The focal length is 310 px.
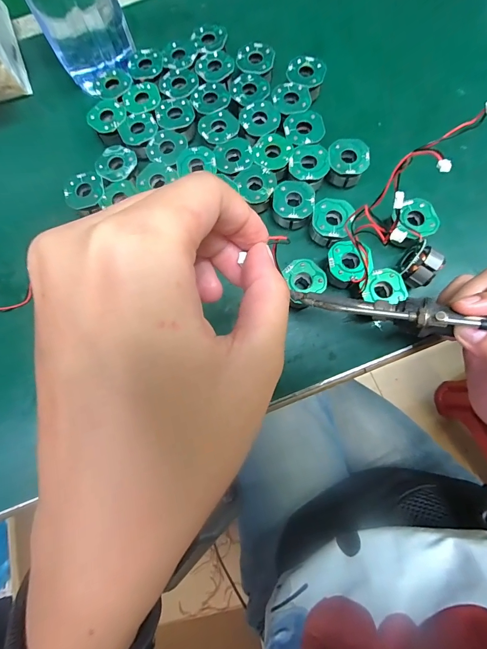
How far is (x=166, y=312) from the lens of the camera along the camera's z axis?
0.069 meters

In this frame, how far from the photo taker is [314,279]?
0.720 ft

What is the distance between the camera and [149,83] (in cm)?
26.0

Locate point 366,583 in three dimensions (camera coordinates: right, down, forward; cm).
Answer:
(7.9, 16.6, 20.2)

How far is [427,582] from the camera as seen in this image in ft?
0.620

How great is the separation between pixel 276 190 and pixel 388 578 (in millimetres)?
271

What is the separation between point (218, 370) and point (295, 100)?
265 millimetres

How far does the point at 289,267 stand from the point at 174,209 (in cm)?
15.5

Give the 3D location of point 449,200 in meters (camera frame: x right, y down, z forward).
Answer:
(0.166, -0.100, 0.255)

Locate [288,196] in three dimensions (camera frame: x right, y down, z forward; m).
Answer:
(0.033, -0.095, 0.235)

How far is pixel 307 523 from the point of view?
14.09 inches

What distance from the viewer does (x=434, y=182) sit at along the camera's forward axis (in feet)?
0.844

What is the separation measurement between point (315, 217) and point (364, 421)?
0.286 m

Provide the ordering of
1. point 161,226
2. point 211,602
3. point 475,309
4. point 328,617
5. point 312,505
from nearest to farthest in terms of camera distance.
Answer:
point 161,226 → point 475,309 → point 328,617 → point 312,505 → point 211,602

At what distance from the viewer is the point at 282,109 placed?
0.251m

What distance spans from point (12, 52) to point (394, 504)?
0.581 meters

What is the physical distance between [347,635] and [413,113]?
0.384 m

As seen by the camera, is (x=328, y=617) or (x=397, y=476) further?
(x=397, y=476)

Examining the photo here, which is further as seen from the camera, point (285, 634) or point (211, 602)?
point (211, 602)

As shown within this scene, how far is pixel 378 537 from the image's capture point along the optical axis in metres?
0.218

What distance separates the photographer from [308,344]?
229mm

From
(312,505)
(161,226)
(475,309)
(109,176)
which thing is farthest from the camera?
(312,505)

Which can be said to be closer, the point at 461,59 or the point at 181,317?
the point at 181,317
